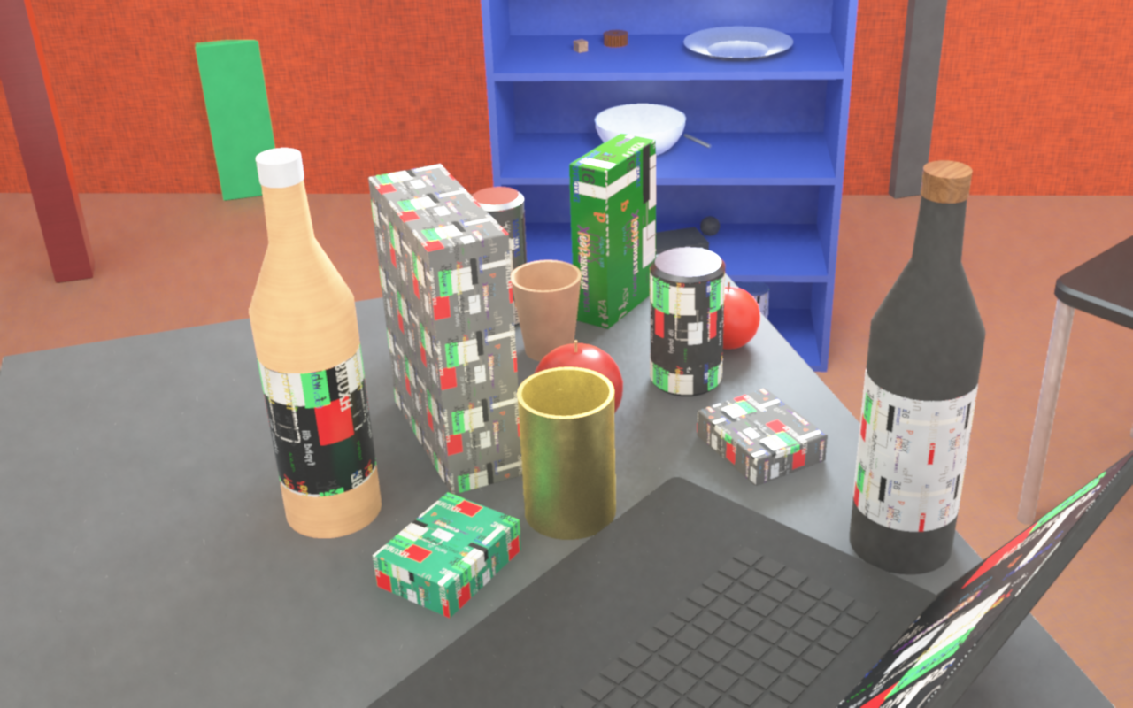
Measure the cup at pixel 546,308 to the spot at pixel 89,80, straight line. Tell me briefly.
About 2.72 m, straight-line.

Which lies at a shorter distance from the camera: the spot at pixel 89,80 or the cup at pixel 546,308? Answer in a sentence.
The nearer one is the cup at pixel 546,308.

what's the real distance the box at pixel 447,554 to the mug at pixel 567,452
Tell me briefly.
0.11 m or so.

Straight-line distance, the can at pixel 687,320 to the spot at pixel 667,682? Answer in a sentence.
I'd say 0.37 m.

Estimate the distance from the camera to the can at pixel 687,320. Tell me briefly.
Approximately 1.09 m.

Please compute the straight-line distance between the spot at pixel 299,18 and the spot at pixel 680,221. Tell me briefly.
roughly 1.26 m

how far away is the mug at pixel 567,452 from the camera in this shot
Tell me briefly.
Roughly 0.92 m from the viewpoint.

